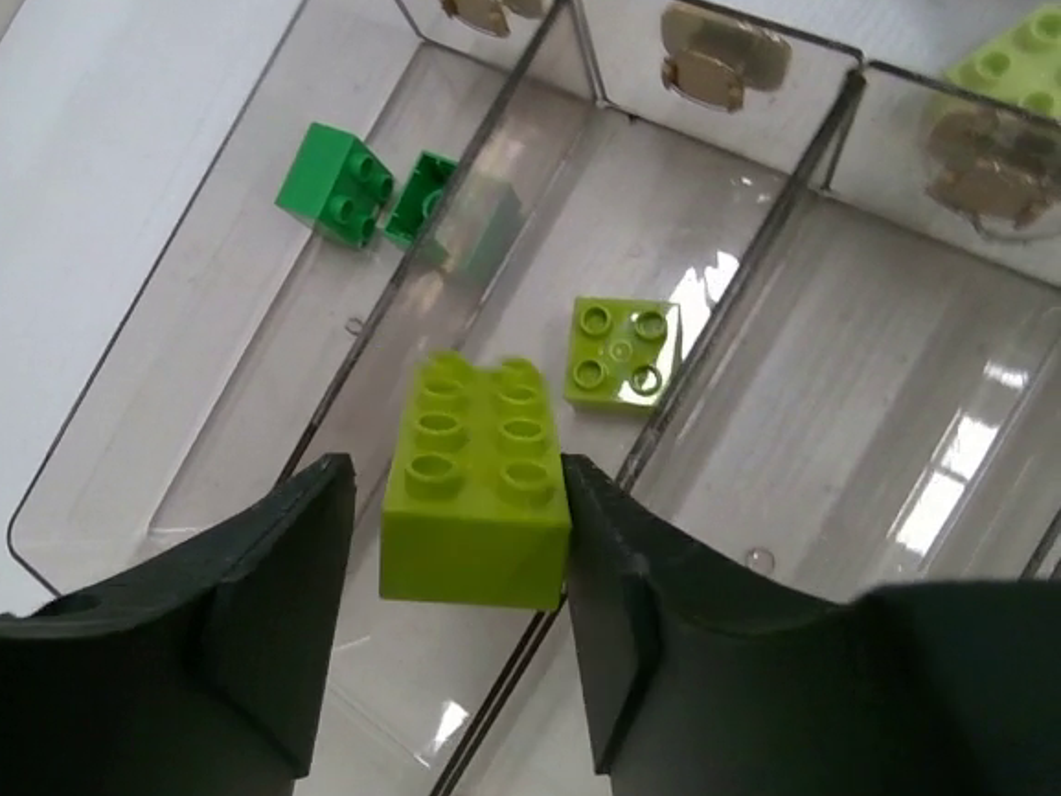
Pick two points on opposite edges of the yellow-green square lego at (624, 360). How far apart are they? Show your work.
Actual span ≈ 3.2 cm
Endpoints: (619, 410), (630, 301)
Apparent span = sqrt((630 - 619)^2 + (410 - 301)^2) = 110 px
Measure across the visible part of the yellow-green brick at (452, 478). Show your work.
Actual span ≈ 3.1 cm
Endpoints: (390, 474), (563, 486)
Apparent span = sqrt((563 - 390)^2 + (486 - 474)^2) = 173 px
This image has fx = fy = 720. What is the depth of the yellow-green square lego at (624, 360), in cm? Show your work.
Distance from the camera = focal length * actual span / apparent span = 720 * 3.2 / 110 = 20.9 cm
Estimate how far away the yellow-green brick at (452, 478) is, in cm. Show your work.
Distance from the camera = focal length * actual span / apparent span = 720 * 3.1 / 173 = 12.9 cm
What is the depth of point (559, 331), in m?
0.24
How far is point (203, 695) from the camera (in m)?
0.07
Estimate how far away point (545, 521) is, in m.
0.12
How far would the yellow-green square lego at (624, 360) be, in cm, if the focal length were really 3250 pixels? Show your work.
Distance from the camera = focal length * actual span / apparent span = 3250 * 3.2 / 110 = 94.5 cm
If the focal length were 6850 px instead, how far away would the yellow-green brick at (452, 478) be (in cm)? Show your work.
Distance from the camera = focal length * actual span / apparent span = 6850 * 3.1 / 173 = 122.7 cm
